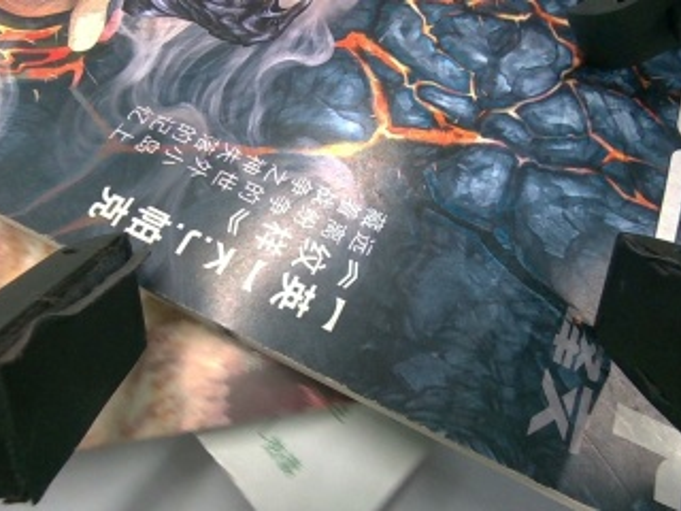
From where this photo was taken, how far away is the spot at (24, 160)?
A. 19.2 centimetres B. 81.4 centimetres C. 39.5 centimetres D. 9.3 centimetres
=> D
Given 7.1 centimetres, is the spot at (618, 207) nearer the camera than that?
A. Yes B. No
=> B
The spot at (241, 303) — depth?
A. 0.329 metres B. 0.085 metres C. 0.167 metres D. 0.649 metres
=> B
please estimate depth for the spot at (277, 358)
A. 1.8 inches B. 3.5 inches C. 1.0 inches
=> B
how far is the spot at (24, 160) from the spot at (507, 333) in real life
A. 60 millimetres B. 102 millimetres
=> B
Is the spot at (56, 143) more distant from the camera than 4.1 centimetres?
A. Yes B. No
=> A
